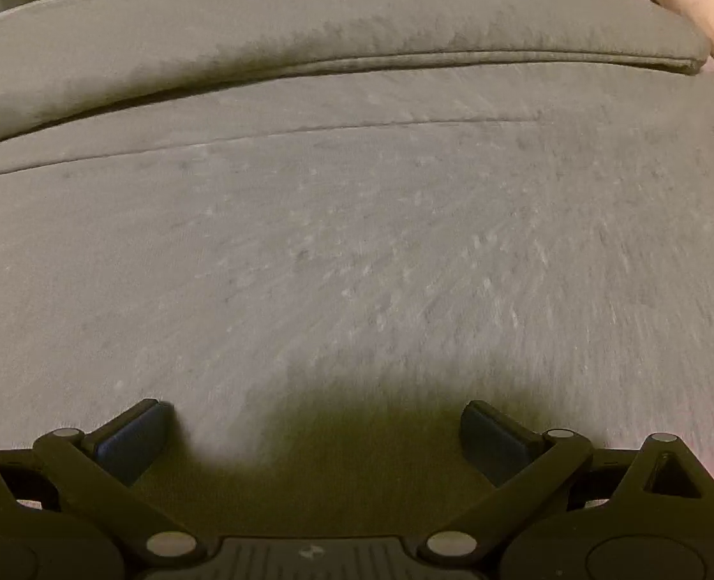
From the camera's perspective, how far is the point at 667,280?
7.22 inches

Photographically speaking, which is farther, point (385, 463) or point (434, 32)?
point (434, 32)

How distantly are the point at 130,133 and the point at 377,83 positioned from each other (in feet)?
0.420

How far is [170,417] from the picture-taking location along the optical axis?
0.139 metres

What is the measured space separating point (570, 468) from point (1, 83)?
321mm

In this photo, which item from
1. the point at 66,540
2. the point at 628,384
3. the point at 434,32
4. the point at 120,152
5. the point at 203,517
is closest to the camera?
the point at 66,540

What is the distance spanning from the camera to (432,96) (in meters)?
0.229

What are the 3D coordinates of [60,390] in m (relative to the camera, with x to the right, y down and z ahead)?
(-0.102, 0.035, 0.138)

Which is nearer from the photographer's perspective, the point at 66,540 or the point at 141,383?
the point at 66,540

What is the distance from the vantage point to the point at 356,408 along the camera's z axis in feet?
0.485

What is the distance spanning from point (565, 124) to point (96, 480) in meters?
0.257

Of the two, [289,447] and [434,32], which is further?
[434,32]

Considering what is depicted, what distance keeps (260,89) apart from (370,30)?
2.89 inches

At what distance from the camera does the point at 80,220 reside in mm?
174

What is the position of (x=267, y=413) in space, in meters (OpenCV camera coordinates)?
(-0.028, 0.039, 0.144)

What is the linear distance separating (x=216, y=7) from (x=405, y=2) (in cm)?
12.6

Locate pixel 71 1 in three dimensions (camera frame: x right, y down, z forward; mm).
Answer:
(-226, -238, 280)

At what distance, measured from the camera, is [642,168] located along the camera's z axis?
0.219 meters

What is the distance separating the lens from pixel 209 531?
0.405ft

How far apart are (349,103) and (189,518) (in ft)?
0.633

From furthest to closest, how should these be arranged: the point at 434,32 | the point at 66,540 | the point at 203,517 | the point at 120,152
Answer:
the point at 434,32 → the point at 120,152 → the point at 203,517 → the point at 66,540

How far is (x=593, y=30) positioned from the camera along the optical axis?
291 mm

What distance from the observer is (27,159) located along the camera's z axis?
189 mm
